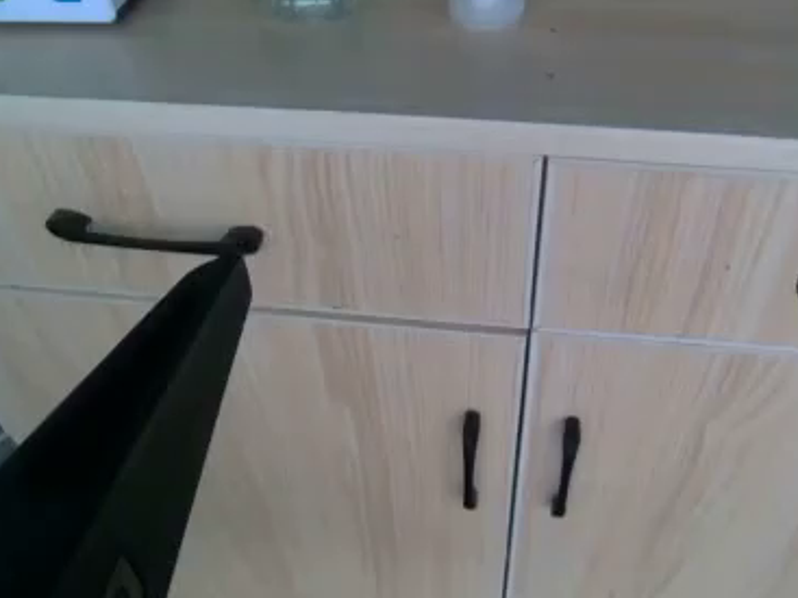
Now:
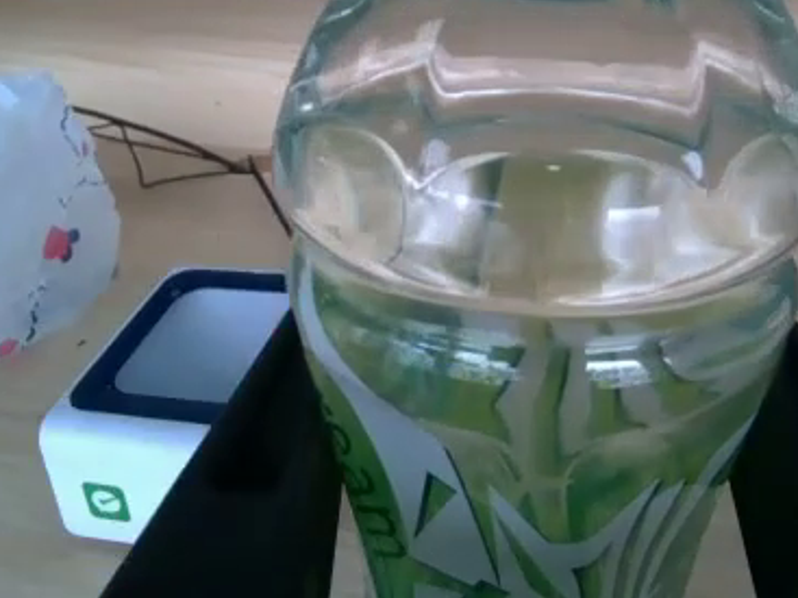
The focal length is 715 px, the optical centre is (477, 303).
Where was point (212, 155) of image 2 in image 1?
out of view
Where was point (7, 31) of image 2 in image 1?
out of view
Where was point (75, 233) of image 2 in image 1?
out of view
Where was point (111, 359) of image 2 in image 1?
out of view
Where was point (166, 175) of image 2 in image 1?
out of view
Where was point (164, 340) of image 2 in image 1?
out of view
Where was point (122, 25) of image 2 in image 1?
out of view
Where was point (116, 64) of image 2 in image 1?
out of view
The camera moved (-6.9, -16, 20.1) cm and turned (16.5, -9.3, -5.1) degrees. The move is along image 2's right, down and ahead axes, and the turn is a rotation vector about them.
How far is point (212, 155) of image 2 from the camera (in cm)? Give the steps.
Match in image 1: out of view, so can't triangulate
Depth by eye ~ 70.6 cm
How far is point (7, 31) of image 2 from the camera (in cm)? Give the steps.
Match in image 1: out of view, so can't triangulate
Depth by eye ~ 75.8 cm
